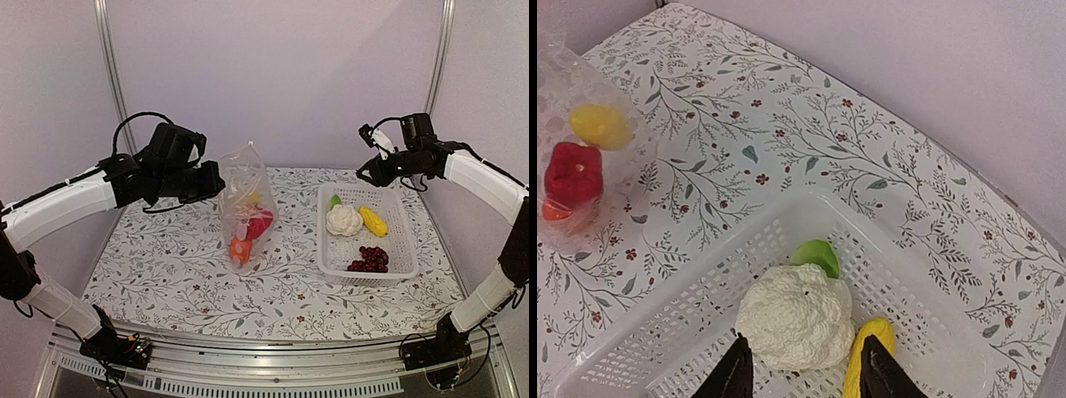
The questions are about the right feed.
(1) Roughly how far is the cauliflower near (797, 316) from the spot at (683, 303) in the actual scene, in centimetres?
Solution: 9.7 centimetres
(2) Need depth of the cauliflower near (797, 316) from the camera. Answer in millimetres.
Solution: Roughly 234 millimetres.
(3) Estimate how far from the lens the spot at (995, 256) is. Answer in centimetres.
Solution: 34.8 centimetres or so.
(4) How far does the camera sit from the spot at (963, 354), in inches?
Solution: It's about 8.5 inches away.
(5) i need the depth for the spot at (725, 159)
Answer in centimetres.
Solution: Around 39.9 centimetres.
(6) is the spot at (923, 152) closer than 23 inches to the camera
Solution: yes
